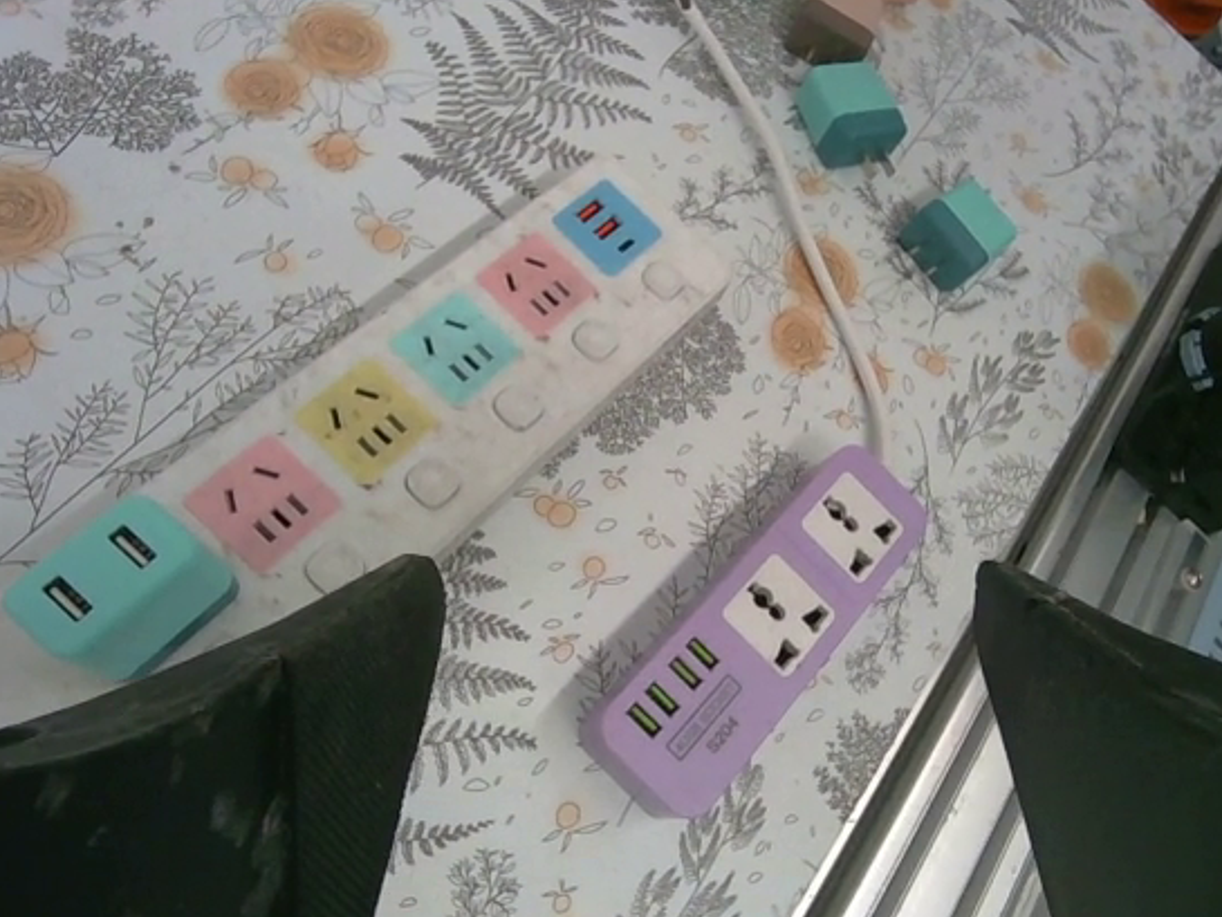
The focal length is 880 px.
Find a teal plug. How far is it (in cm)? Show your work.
Location: (848, 106)
Edge pixels: (825, 65), (872, 159)
Size in the image = √((872 − 825)² + (159 − 65)²) = 105 px
Physical size ≈ 5.2 cm
Distance = focal length × physical size ÷ size in the image = 880 × 5.2 ÷ 105 = 43.6 cm
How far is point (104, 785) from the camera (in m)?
0.068
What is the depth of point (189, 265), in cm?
32.4
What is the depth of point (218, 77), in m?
0.353
